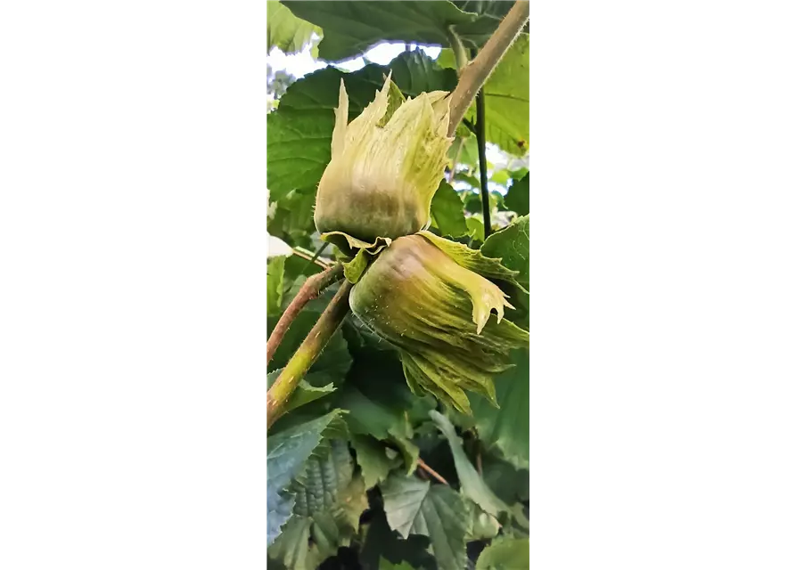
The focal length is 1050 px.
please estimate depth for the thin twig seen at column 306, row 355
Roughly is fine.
20 centimeters

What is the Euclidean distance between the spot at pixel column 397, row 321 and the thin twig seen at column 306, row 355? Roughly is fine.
2 centimeters

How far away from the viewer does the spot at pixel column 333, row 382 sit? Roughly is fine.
21 centimeters

